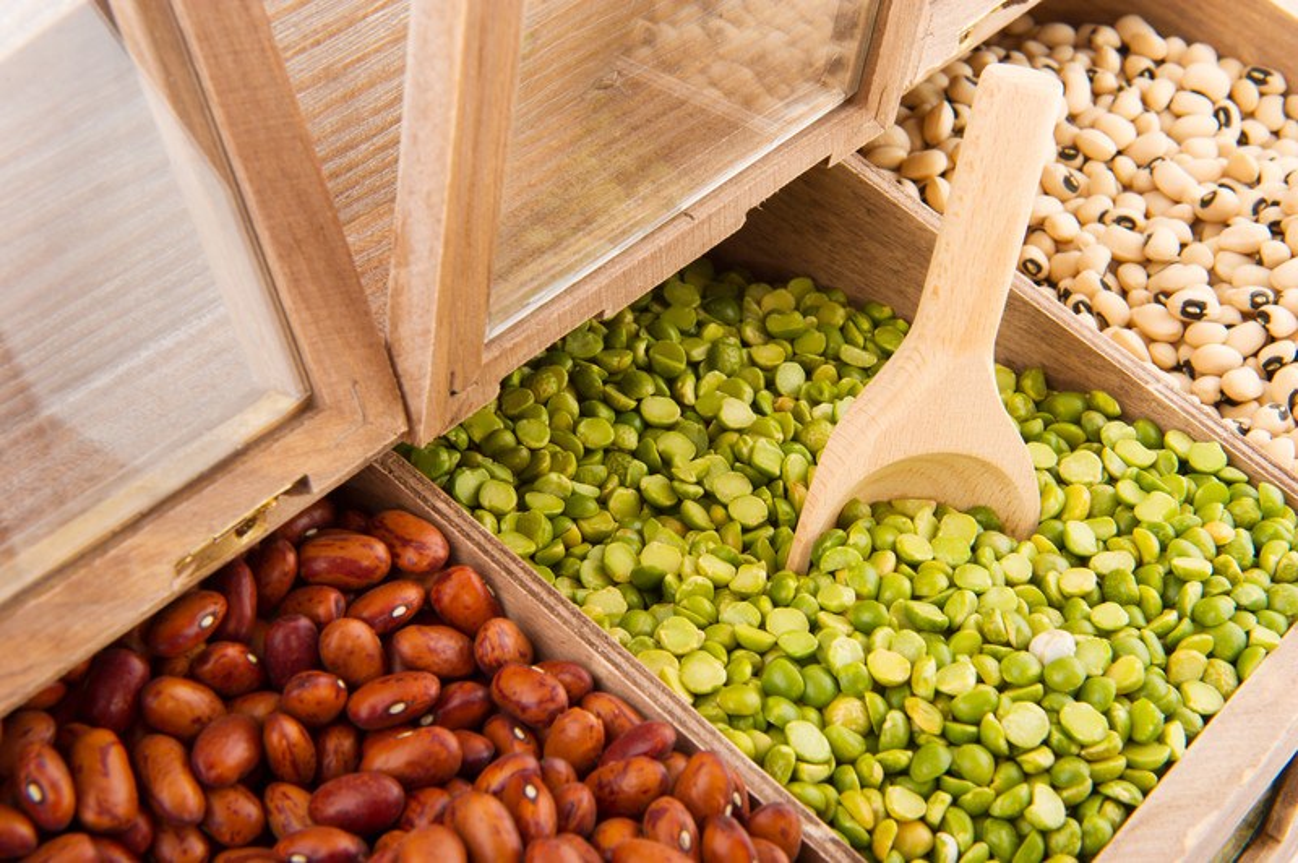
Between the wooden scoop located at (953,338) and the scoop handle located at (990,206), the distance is 3 cm.
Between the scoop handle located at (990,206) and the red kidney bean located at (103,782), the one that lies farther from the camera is the scoop handle.
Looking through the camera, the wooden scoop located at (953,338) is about 34 cm away.
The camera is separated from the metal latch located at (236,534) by 28 cm.
